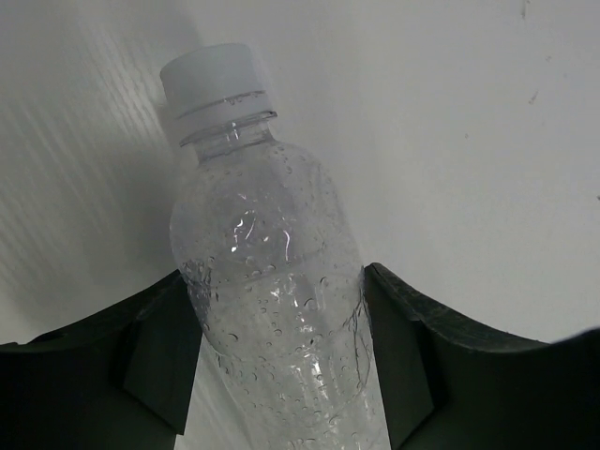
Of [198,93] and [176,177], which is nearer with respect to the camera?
[198,93]

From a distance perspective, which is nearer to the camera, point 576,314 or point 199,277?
point 199,277

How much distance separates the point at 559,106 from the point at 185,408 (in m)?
0.275

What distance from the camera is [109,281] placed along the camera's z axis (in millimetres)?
139

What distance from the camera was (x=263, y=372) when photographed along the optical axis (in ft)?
0.397

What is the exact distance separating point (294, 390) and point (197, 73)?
106 mm

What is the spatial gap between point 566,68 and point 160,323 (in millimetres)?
282

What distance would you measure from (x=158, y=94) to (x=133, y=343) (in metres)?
0.097

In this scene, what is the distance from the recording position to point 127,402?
0.251 ft

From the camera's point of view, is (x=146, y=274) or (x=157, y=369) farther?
(x=146, y=274)

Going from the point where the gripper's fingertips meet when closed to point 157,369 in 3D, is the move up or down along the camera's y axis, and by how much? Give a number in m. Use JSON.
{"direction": "down", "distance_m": 0.019}

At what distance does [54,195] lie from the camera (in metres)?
0.128

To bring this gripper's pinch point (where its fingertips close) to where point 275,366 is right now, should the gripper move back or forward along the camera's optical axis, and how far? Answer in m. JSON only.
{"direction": "back", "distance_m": 0.030}

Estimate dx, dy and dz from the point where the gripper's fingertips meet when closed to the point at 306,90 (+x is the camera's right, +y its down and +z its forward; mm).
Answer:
(7, -78, 12)

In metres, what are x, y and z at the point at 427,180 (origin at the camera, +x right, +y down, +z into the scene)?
(0.068, -0.027, 0.200)

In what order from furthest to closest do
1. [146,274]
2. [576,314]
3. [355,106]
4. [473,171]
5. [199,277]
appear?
[576,314] → [473,171] → [355,106] → [146,274] → [199,277]

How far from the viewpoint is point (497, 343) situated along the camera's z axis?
0.220 feet

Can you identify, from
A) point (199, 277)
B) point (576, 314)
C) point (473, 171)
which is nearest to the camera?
point (199, 277)

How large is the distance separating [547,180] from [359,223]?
15.2cm

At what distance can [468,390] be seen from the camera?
6.1 cm

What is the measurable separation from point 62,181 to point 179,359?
0.249 ft

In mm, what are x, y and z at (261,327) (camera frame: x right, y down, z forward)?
(-13, 31, 115)

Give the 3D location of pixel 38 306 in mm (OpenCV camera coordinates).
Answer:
(-95, 27, 131)

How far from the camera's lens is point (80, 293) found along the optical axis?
0.136 meters

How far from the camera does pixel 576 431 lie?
0.042m

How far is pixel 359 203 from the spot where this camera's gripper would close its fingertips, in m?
0.056

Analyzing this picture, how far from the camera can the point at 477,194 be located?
0.218 meters
